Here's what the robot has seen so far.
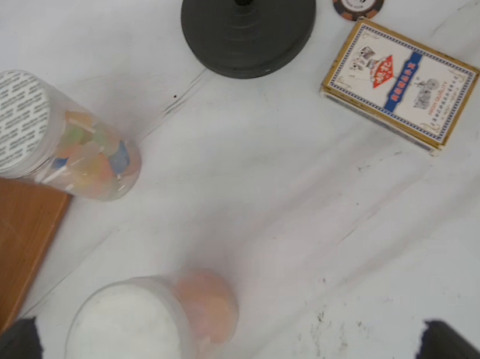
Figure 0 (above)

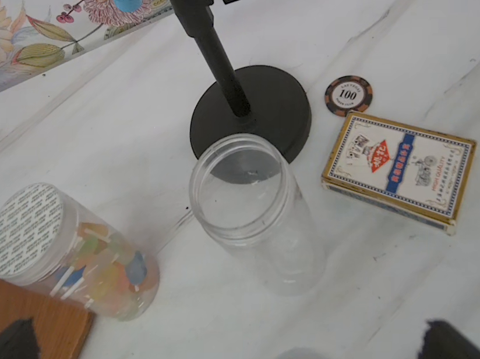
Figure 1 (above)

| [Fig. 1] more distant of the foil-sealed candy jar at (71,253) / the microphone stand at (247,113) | The microphone stand |
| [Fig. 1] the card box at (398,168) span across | 2.4in |
